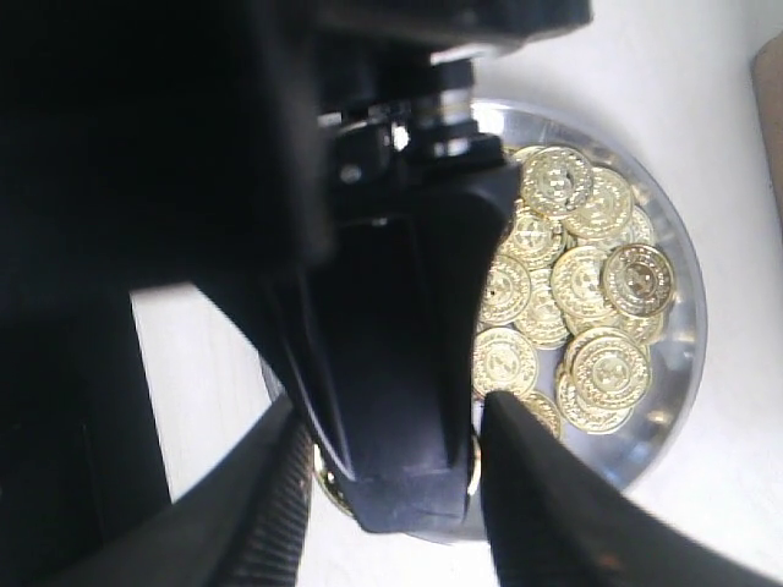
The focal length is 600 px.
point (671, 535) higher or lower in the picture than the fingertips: Lower.
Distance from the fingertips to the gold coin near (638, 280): 19.2 centimeters.
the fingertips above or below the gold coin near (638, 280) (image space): Below.
